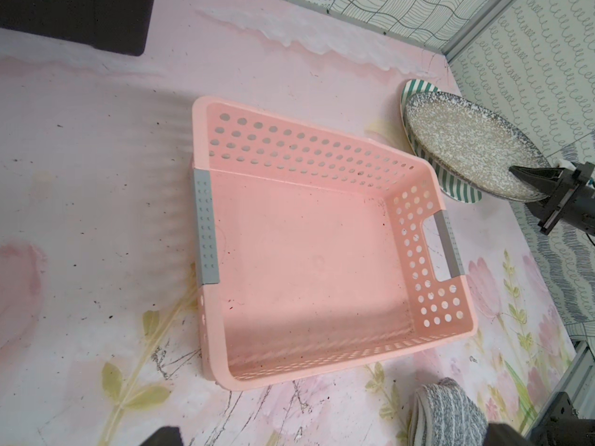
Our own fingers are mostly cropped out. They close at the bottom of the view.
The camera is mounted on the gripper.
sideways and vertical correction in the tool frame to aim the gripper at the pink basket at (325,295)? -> Left by 0.3 inches, down by 4.0 inches
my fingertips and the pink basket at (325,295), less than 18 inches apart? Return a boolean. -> True
